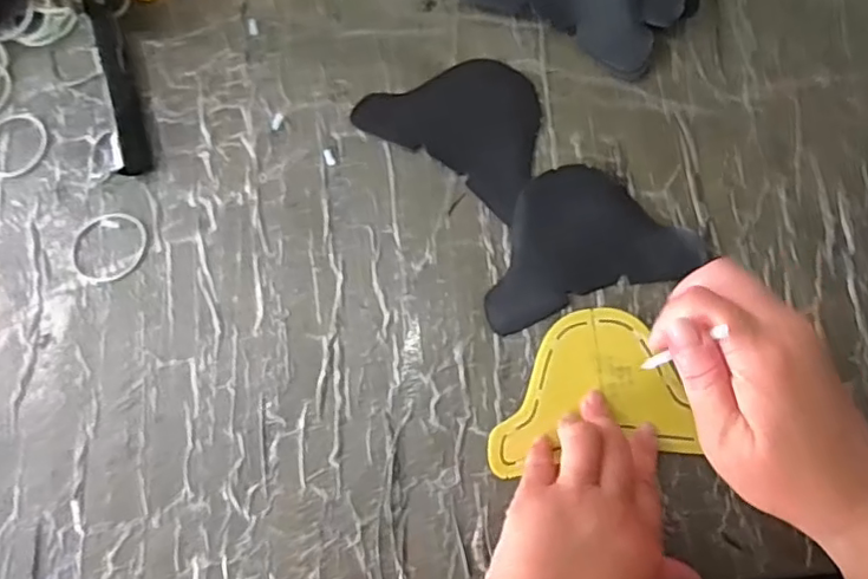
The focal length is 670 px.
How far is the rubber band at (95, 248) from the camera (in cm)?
42.8
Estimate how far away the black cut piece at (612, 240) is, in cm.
43.1
